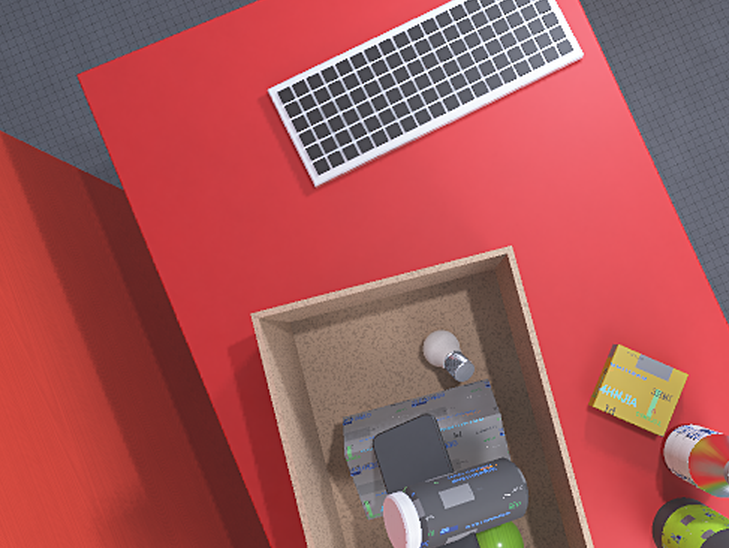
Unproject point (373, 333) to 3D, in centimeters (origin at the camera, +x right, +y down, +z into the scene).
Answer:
(1.2, 6.9, 91.8)

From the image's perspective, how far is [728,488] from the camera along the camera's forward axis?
734mm

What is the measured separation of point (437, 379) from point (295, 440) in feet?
0.664

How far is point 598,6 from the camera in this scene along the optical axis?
1.707 metres

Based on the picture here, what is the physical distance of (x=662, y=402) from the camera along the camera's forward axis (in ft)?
2.807

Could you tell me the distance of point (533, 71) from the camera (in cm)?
91.6

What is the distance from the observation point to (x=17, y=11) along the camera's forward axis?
71.77 inches

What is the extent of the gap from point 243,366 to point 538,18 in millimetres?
541

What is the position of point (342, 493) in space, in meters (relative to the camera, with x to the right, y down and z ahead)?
(-0.024, 0.253, 0.906)

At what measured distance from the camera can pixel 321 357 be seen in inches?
36.28

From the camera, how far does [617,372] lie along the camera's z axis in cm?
86.3

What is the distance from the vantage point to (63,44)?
180.7 cm

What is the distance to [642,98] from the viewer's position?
66.14 inches

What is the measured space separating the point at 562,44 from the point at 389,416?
0.482 m

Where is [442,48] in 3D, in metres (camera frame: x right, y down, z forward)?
(0.094, -0.268, 0.926)
